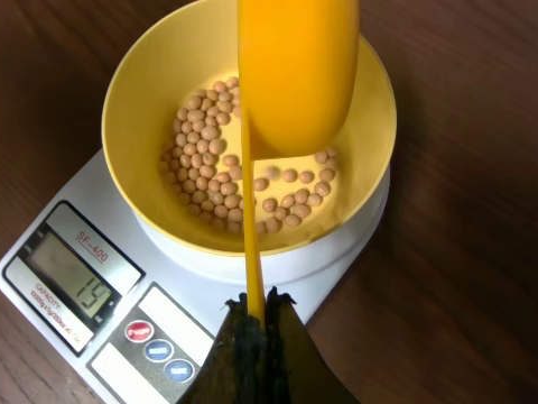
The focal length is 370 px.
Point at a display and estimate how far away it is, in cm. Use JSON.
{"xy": [55, 259], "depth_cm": 20.0}
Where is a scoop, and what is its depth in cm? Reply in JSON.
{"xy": [299, 34], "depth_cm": 10.1}
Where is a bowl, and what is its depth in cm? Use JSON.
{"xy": [179, 57], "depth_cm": 17.5}
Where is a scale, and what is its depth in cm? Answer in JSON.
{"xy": [120, 292], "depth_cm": 19.1}
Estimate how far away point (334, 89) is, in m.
0.111
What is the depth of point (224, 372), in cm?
6.6
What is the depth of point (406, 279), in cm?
20.5
